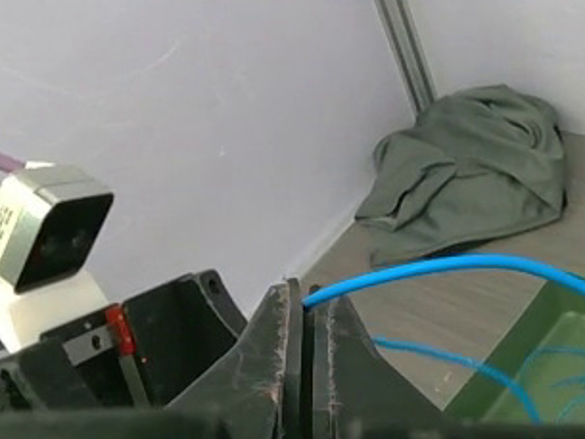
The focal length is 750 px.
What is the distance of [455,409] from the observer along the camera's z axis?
63.9cm

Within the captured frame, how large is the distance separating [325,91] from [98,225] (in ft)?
2.177

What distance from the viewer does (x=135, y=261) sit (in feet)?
2.732

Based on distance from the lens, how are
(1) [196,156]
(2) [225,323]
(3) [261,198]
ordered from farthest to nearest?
(3) [261,198] → (1) [196,156] → (2) [225,323]

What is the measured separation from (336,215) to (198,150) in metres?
0.221

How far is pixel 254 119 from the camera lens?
88.4cm

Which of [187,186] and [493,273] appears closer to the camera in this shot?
[493,273]

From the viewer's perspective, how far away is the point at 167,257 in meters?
0.859

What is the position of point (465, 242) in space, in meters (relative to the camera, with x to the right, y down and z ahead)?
(0.194, 0.026, 0.835)

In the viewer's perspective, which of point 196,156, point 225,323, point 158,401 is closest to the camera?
point 158,401

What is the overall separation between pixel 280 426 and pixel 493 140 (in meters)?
0.815

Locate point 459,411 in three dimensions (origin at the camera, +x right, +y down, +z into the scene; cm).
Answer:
(14.5, 16.6, 64.3)

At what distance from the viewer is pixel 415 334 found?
77.2 cm

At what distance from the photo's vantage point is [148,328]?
31.6 cm

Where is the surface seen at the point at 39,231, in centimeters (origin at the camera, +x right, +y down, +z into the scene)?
(-9.0, 0.4, 27.1)

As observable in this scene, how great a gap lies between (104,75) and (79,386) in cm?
55.4

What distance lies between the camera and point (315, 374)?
0.098m

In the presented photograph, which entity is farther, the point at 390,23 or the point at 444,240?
the point at 390,23

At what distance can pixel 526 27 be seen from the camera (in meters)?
0.846

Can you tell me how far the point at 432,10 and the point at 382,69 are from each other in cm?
10.4

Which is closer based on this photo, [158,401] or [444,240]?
[158,401]

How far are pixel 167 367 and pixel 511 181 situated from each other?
0.594 meters

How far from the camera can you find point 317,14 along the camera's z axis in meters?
0.899
